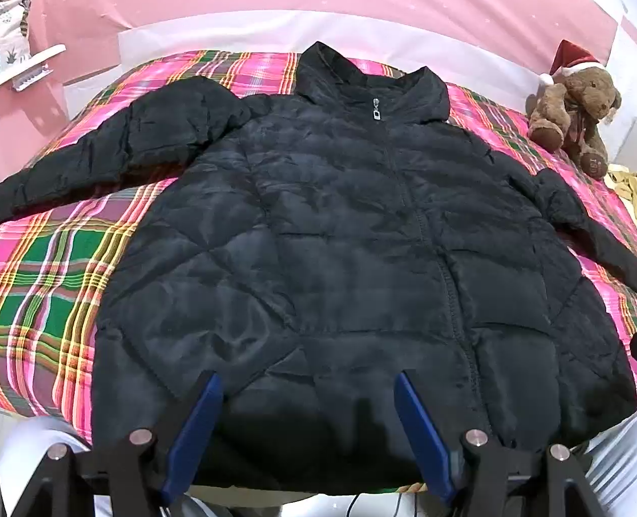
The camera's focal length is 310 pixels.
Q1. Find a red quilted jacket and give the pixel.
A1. There isn't a red quilted jacket in this view.

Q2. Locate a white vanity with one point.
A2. I can't answer that: there isn't a white vanity in the photo.

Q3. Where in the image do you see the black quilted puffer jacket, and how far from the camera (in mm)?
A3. column 336, row 258, 233 millimetres

